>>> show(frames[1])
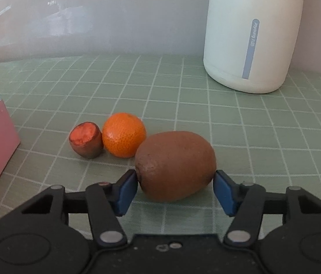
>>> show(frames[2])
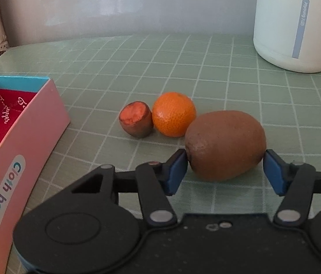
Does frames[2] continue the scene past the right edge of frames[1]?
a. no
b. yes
a.
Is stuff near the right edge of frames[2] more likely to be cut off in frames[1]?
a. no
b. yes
a.
